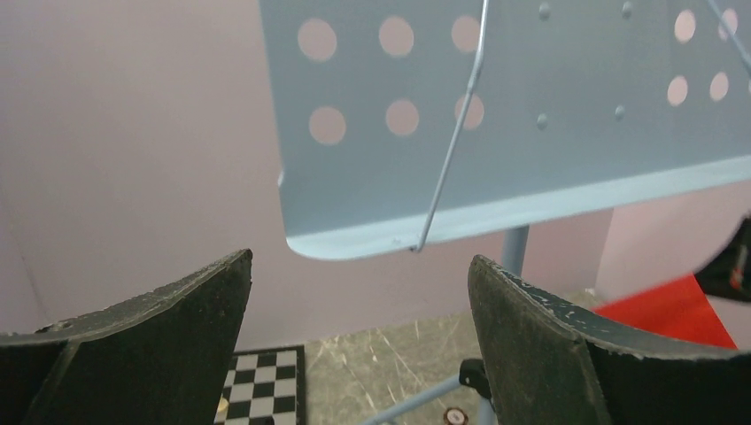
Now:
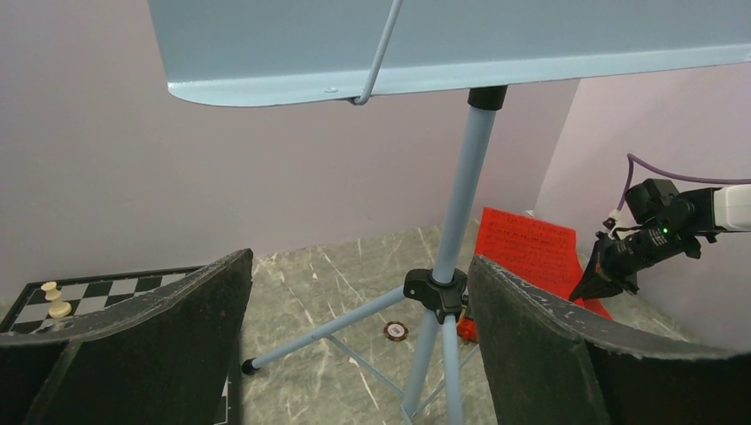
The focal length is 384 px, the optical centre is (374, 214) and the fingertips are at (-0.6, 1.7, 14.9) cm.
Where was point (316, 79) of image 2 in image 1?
[387, 228]
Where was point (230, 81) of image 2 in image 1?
[327, 234]
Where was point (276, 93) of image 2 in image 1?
[360, 245]
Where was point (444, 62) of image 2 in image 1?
[481, 203]
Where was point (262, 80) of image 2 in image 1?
[349, 231]
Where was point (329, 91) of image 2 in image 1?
[395, 241]
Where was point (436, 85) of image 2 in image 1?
[474, 229]
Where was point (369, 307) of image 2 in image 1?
[429, 394]
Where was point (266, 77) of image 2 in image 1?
[351, 228]
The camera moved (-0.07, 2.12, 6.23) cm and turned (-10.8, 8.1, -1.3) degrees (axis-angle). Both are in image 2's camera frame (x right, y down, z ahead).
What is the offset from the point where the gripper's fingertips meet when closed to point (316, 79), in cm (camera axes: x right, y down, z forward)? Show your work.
In image 1: (387, 228)
Lens distortion: small
Corrected for the turn = (387, 228) rotated by (10.8, -8.1, 1.3) degrees = (333, 155)
Parallax in y = 155 - 79 = 76 px
Pixels from centre = 155 - 214 = -59 px
Depth = (focal length * move down - pixels from centre * move ahead) / parallax = (384 * 2.12 - (-59) * 6.23) / 76 = (814.08 - (-367.57)) / 76 = 1181.65 / 76 = 15.5 cm
Right of the camera = (x - centre x) * depth / focal length = (316 - 374) * 15.5 / 384 = -2.3 cm
Down from the camera = (y - centre y) * depth / focal length = (79 - 214) * 15.5 / 384 = -5.4 cm
Offset = (right, down, depth) - fingertips = (-2.3, -5.4, 15.5) - (-0.6, 1.7, 14.9) = (-1.7, -7.1, 0.6) cm
Between the fingers? no
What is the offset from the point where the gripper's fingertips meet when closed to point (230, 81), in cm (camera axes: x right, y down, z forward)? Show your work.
In image 1: (327, 234)
Lens distortion: small
Corrected for the turn = (327, 234) rotated by (10.8, -8.1, 1.3) degrees = (270, 159)
Parallax in y = 159 - 81 = 78 px
Pixels from centre = 159 - 214 = -55 px
Depth = (focal length * move down - pixels from centre * move ahead) / parallax = (384 * 2.12 - (-55) * 6.23) / 78 = (814.08 - (-342.65)) / 78 = 1156.73 / 78 = 14.8 cm
Right of the camera = (x - centre x) * depth / focal length = (230 - 374) * 14.8 / 384 = -5.6 cm
Down from the camera = (y - centre y) * depth / focal length = (81 - 214) * 14.8 / 384 = -5.1 cm
Offset = (right, down, depth) - fingertips = (-5.6, -5.1, 14.8) - (-0.6, 1.7, 14.9) = (-5.0, -6.8, -0.1) cm
Between the fingers? no
